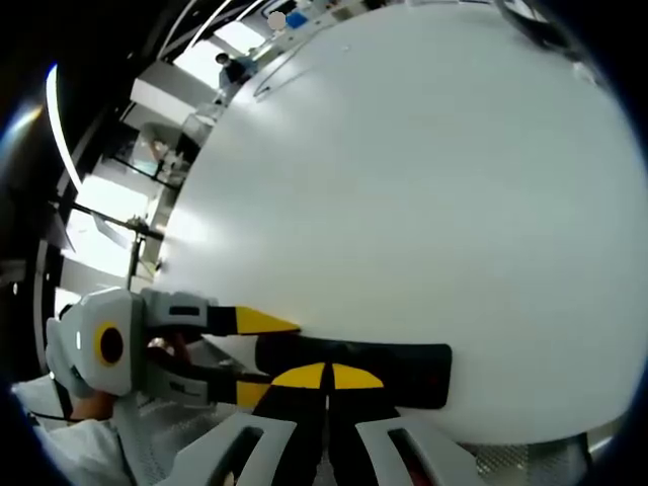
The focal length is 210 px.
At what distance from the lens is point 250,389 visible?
120 millimetres

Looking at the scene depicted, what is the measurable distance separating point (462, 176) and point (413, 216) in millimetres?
49

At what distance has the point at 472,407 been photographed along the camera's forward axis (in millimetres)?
82

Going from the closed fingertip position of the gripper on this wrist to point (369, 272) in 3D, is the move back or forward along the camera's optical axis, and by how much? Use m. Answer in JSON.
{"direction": "forward", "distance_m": 0.020}

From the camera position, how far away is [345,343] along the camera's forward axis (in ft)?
0.401

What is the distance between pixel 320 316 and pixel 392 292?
2.33 inches

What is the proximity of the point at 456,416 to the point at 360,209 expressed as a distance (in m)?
0.165

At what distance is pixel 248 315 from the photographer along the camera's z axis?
0.137 meters

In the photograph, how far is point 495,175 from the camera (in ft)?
0.345

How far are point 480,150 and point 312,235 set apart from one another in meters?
0.161

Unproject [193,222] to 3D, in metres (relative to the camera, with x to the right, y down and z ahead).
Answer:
(-0.308, -0.095, 0.430)

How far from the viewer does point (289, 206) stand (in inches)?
8.65

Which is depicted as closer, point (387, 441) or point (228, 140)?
point (387, 441)

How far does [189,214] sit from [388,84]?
0.535 metres

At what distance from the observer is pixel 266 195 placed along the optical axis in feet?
0.831

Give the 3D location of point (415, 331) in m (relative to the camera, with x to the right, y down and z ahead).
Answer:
(0.055, 0.042, 0.118)

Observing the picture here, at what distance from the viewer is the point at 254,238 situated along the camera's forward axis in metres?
0.243

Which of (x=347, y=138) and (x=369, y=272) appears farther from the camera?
(x=347, y=138)

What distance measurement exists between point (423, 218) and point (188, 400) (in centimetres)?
20.9

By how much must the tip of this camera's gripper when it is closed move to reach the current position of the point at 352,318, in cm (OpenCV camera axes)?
(0.8, -1.6, 1.8)

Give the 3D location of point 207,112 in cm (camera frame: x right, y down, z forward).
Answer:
(-186.9, -237.1, 239.1)

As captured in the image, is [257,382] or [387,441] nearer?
[387,441]

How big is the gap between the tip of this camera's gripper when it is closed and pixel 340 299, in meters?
0.040

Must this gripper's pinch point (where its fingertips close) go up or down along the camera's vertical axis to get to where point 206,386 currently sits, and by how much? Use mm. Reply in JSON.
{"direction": "down", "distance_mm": 29}

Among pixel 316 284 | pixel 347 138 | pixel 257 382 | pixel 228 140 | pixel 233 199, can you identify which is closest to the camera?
pixel 257 382

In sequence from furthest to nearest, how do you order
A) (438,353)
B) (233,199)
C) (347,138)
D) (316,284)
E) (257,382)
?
(233,199)
(347,138)
(316,284)
(257,382)
(438,353)

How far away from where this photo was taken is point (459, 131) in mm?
127
